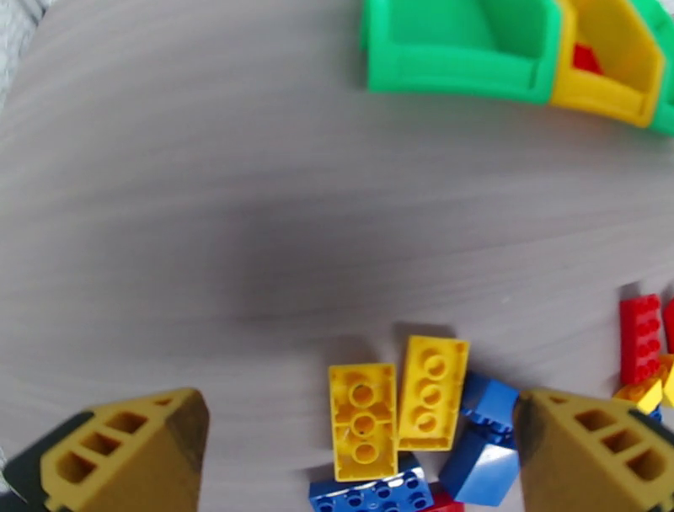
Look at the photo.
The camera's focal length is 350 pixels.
With image rows numbered from the top starting at zero, is the row number of the yellow brick seen at (436,361) smaller than that of the blue brick seen at (478,475)? -> yes
Which way, left or right, is the correct direction to pan the camera to centre the blue brick seen at (478,475)? -> right
From the camera's perspective, if the gripper moves sideways to knock the yellow brick seen at (436,361) aside, is the gripper side closest to the yellow brick seen at (436,361) its right or left? -> right
